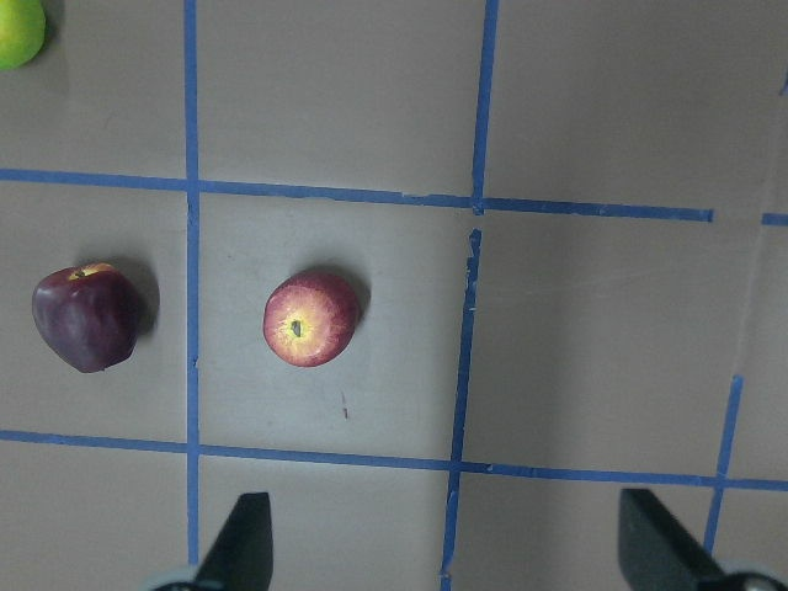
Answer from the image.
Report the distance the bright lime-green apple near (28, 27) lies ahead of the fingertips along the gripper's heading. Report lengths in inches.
~8.9 inches.
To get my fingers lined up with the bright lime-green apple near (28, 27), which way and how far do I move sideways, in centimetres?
Left by 25.0 centimetres.
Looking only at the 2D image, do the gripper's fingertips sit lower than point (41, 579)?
No.
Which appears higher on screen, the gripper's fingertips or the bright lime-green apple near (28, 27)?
The bright lime-green apple near (28, 27).
